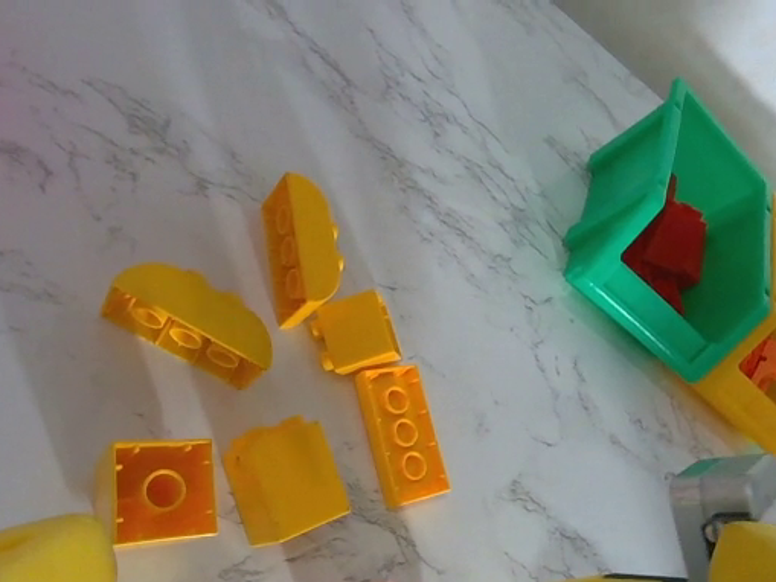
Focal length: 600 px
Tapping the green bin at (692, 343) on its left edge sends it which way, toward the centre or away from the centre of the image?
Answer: away from the centre
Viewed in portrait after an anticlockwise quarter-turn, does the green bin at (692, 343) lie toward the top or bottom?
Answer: top
